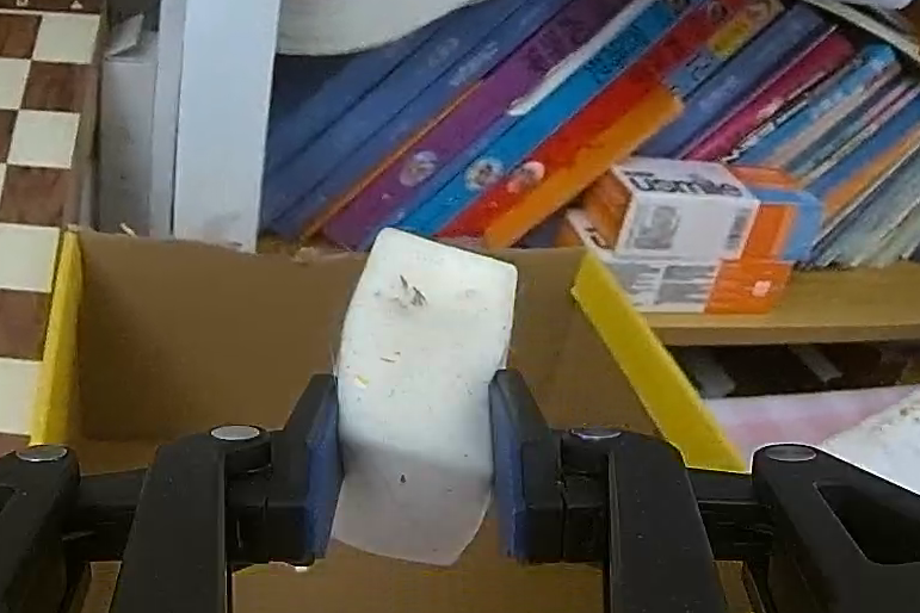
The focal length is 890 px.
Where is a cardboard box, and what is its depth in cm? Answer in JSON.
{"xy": [649, 208], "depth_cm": 48.5}
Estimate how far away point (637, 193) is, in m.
0.479
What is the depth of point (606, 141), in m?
0.518
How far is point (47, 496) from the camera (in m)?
0.083
